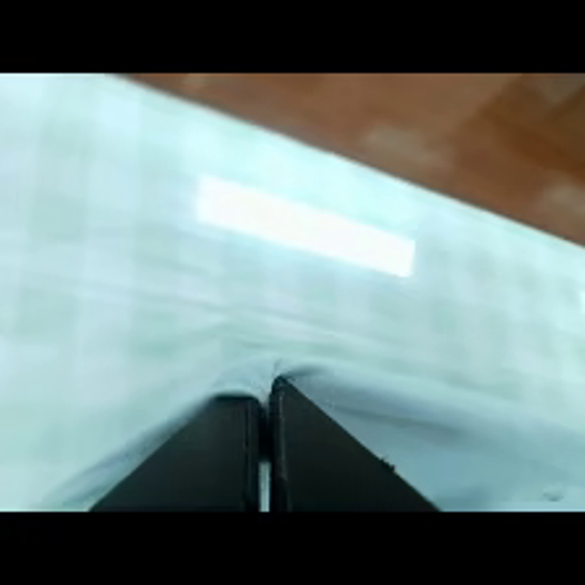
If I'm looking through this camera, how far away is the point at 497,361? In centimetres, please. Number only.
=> 65.7
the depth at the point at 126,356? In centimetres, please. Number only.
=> 44.7
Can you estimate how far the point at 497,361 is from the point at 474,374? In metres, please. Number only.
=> 0.044
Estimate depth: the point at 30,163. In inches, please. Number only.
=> 18.3
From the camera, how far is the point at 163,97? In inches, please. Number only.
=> 21.8
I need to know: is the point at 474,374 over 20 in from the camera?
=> yes
